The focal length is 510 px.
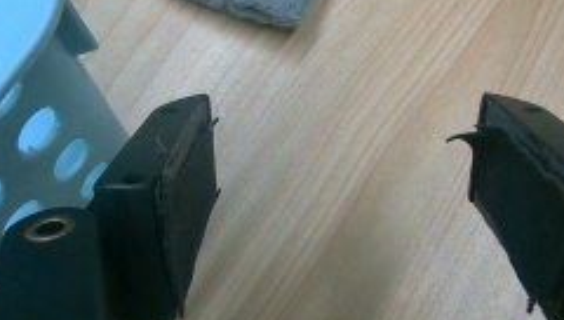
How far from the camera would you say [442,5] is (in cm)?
16.2

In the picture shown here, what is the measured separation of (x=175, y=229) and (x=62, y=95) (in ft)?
0.112

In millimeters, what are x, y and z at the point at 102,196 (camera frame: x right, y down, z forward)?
(-26, 5, 76)

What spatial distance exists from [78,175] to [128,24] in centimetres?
6.8

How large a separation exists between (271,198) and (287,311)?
0.099ft

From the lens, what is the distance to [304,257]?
0.448 ft

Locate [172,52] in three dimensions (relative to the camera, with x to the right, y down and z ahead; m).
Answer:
(-0.034, -0.033, 0.159)

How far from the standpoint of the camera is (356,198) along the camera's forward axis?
0.141 metres

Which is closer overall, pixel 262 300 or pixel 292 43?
pixel 262 300

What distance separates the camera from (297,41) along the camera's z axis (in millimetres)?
159

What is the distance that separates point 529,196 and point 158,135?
63mm

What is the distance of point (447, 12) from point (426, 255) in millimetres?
79

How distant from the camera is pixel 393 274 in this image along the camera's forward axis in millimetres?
134

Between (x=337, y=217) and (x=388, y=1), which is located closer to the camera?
(x=337, y=217)

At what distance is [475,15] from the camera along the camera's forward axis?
0.161 meters

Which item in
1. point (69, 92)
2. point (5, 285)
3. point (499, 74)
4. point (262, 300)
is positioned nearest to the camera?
point (5, 285)

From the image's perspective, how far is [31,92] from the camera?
86 millimetres

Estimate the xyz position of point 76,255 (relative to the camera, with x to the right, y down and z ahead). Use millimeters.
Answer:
(-27, 12, 68)

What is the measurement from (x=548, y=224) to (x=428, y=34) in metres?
0.097

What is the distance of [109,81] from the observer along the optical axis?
0.157 metres

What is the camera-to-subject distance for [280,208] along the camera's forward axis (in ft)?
0.464

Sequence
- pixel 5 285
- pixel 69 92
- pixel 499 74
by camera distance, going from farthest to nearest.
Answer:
pixel 499 74, pixel 69 92, pixel 5 285

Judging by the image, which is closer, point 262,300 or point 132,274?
point 132,274
